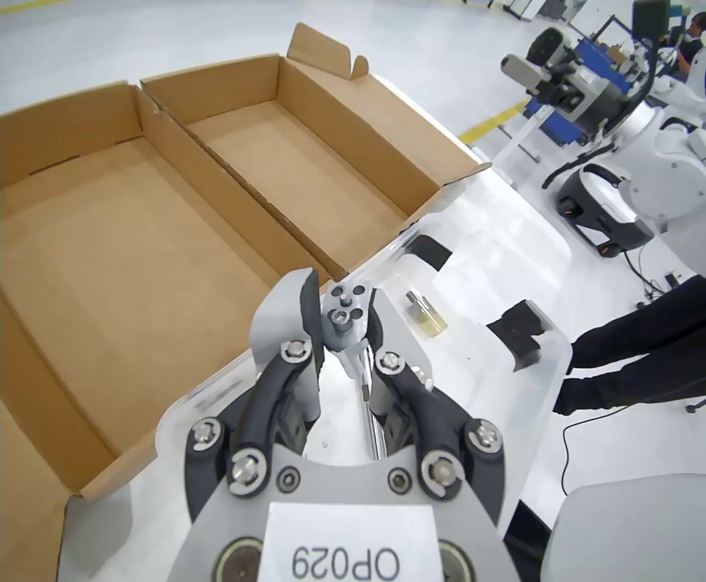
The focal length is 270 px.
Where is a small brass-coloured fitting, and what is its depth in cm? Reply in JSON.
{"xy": [422, 319], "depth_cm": 32.0}
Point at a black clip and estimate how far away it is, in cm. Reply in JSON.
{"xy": [520, 330], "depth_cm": 27.8}
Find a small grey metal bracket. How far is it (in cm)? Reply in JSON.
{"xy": [343, 319], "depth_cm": 12.0}
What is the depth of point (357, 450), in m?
0.239
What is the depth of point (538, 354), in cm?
27.2
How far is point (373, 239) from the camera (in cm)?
35.6
